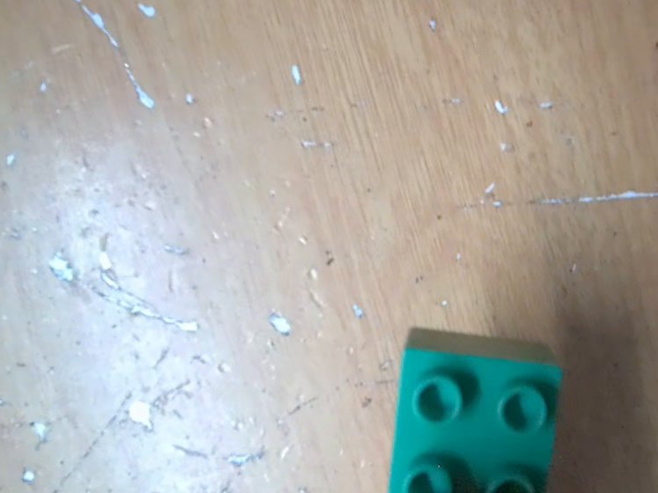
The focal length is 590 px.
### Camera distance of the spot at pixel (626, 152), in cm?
17.1

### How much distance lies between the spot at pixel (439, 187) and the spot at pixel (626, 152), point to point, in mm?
60

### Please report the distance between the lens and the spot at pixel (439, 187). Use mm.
183

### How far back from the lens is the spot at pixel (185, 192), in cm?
20.0

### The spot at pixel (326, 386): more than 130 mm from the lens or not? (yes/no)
yes

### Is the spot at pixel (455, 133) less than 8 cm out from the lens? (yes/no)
no

